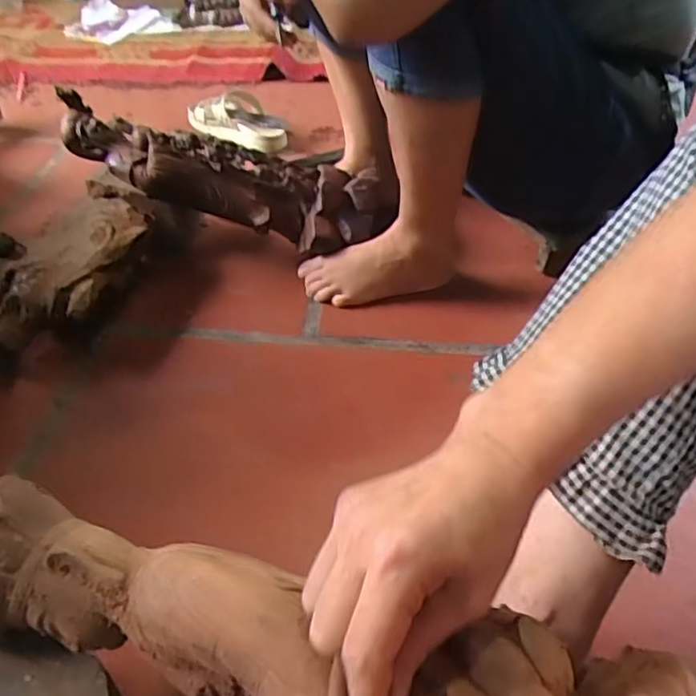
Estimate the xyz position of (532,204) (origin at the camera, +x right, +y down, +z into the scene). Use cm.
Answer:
(21.4, -16.7, 74.0)

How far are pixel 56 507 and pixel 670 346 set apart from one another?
345 millimetres

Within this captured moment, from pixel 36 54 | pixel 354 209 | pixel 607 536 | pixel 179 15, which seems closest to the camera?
pixel 607 536

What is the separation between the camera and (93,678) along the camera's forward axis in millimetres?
349

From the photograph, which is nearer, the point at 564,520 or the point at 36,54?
the point at 564,520

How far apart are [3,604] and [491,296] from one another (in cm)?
63.7

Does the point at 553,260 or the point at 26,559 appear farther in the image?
the point at 553,260

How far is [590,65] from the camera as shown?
2.127ft

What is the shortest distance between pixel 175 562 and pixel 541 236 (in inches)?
25.97

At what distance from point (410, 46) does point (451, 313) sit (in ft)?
1.112

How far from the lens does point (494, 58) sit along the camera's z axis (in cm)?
59.4

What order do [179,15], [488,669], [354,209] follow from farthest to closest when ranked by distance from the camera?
1. [179,15]
2. [354,209]
3. [488,669]

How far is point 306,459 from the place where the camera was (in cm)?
64.3

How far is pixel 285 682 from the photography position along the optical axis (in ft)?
0.902

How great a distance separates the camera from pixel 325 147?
3.773ft

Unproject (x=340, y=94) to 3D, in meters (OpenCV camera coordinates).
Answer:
(-0.010, -0.330, 0.825)

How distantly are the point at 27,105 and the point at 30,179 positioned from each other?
260 mm

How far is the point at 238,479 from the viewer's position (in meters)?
0.626

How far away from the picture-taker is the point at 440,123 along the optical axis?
2.039ft

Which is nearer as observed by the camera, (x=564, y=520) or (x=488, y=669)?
(x=488, y=669)

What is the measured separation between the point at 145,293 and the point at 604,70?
0.581m

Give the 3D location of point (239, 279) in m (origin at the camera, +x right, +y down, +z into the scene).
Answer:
(-0.144, -0.091, 0.841)

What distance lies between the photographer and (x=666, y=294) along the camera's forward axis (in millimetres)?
282
